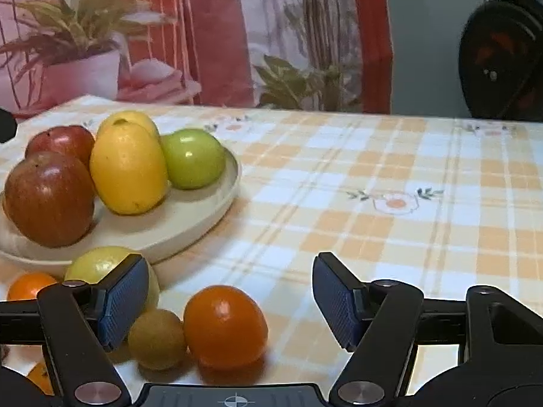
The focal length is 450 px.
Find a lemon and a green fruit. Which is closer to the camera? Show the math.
Lemon: at (129, 172), depth ≈ 29.1 cm
Green fruit: at (192, 153), depth ≈ 32.6 cm
Depths: 29.1 < 32.6
Answer: lemon
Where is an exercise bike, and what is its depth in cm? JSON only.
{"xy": [532, 61], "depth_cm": 100.6}
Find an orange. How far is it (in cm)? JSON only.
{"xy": [226, 329], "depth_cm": 17.2}
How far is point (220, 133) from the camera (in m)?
0.471
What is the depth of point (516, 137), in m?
0.353
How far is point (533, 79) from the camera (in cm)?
103.8
